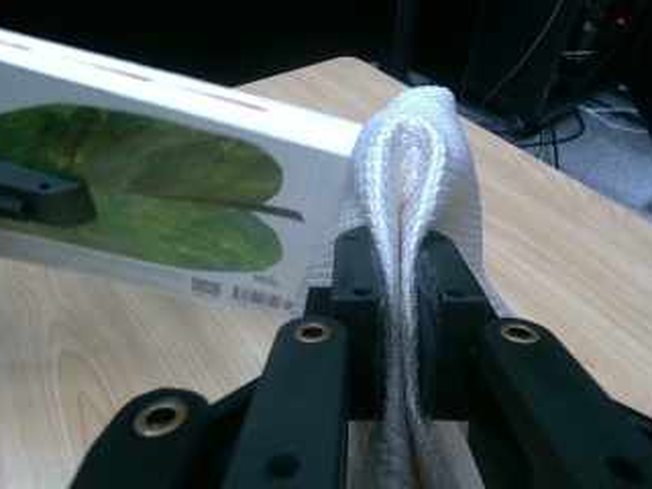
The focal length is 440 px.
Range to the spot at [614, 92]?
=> About 73.0 inches
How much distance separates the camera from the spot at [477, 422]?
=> About 2.9 inches
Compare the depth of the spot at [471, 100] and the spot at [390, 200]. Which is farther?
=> The spot at [471, 100]
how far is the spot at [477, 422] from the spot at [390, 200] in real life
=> About 2.0 inches
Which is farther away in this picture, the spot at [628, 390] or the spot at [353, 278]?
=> The spot at [628, 390]
